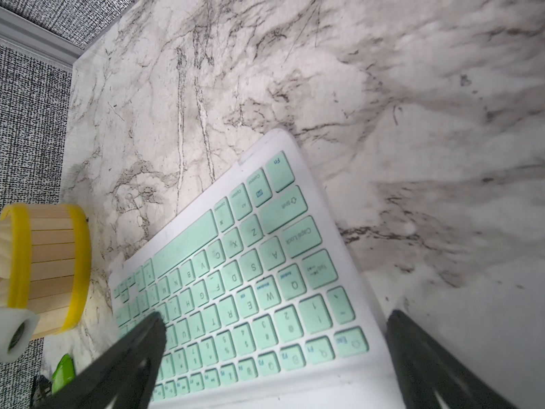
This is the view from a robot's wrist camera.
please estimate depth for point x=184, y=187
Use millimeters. 189mm, roughly.
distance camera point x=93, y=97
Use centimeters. About 35.0cm from the camera.
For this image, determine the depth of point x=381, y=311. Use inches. I'd estimate 3.8in.
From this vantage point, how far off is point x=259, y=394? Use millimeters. About 129mm from the camera.
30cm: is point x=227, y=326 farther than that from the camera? no
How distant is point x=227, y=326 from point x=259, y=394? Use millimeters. ~38mm
